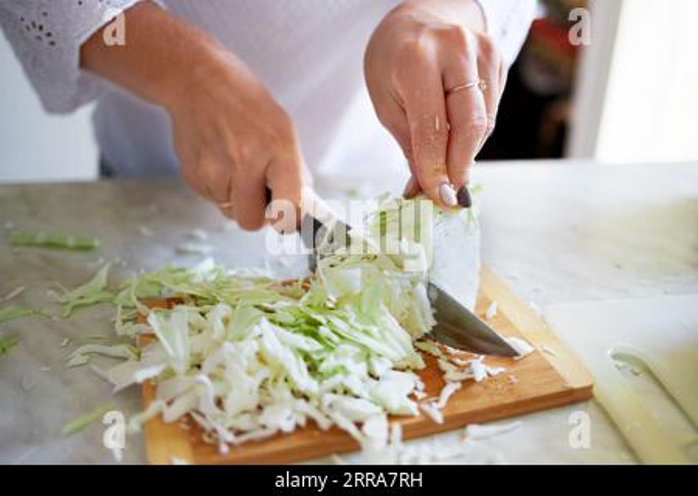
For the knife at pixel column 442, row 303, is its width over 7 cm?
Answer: No
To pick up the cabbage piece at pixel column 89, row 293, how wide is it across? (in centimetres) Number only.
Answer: 1.8
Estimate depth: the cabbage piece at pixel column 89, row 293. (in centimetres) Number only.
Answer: 91.5
